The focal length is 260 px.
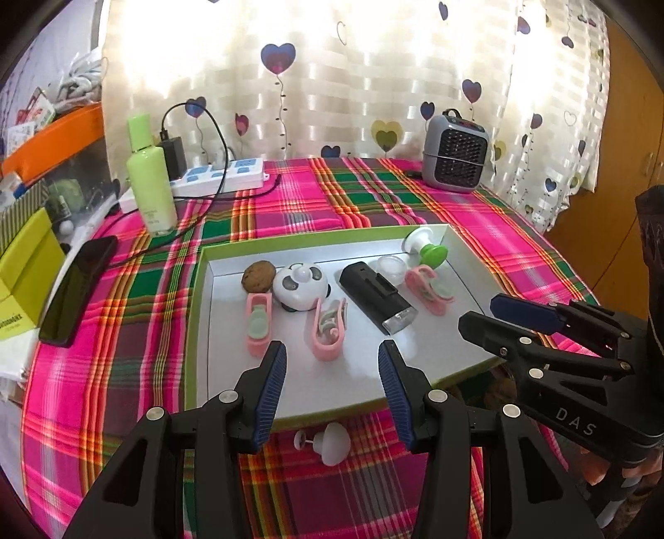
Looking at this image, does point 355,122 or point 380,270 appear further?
point 355,122

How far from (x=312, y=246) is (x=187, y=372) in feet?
0.476

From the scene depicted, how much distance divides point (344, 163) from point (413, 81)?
0.831 feet

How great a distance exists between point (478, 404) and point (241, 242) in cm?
22.5

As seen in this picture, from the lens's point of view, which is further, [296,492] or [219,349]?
[219,349]

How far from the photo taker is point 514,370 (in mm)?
92

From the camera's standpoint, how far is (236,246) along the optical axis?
20.2 cm

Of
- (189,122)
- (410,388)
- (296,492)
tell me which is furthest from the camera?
(189,122)

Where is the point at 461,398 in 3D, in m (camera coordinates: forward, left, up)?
(0.152, -0.092, -0.083)

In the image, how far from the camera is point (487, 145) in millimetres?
330

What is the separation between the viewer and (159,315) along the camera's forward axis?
0.609 feet

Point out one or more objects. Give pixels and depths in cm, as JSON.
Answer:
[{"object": "plaid worktop", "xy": [290, 207], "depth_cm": 31.4}, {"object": "tray", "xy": [198, 331], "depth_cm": 15.7}, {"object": "white mushroom knob", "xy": [329, 443], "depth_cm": 11.3}]

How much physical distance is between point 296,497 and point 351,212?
11.76 inches

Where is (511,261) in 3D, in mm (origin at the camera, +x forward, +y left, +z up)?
(267, -228, 26)

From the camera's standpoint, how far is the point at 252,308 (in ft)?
0.578

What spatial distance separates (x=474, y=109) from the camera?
45.6 cm

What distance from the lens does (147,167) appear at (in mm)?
204

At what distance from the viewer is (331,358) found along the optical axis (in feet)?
0.556
